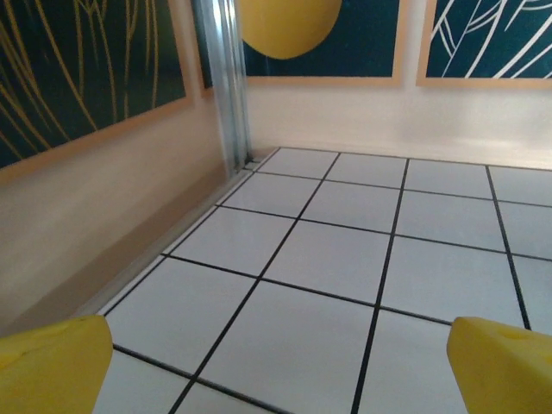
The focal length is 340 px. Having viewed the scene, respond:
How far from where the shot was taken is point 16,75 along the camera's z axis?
265 mm

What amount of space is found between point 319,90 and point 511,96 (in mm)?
243

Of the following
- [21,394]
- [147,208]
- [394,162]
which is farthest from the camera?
[394,162]

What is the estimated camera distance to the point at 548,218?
0.34 m

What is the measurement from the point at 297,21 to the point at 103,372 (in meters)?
0.49

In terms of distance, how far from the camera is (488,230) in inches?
13.12

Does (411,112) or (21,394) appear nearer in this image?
(21,394)

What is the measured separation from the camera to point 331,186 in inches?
17.13

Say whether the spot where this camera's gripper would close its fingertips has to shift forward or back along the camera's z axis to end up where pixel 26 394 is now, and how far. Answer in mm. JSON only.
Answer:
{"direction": "back", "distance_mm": 29}

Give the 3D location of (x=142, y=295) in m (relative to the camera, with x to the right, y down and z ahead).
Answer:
(-0.111, 0.073, 0.287)

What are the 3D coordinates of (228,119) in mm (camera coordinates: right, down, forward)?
(-73, -141, 539)

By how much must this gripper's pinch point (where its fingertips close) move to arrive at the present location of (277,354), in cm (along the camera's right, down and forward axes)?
(0.1, 6.4, 13.6)

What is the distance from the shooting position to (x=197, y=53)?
1.540 feet

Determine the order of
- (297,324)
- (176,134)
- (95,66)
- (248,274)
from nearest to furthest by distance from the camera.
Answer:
(297,324) < (248,274) < (95,66) < (176,134)

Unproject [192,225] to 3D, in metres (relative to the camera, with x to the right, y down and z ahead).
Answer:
(-0.090, 0.018, 0.377)

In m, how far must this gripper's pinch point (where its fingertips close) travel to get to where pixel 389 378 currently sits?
0.15

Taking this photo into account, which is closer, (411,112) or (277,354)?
(277,354)

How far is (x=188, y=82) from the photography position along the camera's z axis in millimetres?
459

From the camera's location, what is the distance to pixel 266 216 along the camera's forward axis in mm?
383

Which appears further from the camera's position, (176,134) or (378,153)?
(378,153)

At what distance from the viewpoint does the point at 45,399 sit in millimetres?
69

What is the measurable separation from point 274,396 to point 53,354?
16.3 centimetres

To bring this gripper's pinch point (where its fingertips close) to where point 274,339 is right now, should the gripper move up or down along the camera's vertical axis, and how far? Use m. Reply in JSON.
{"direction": "down", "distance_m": 0.058}

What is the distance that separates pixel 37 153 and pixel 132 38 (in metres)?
0.16

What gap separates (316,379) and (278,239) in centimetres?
15.3

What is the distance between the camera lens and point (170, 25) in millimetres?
413

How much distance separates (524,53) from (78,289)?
55.0 centimetres
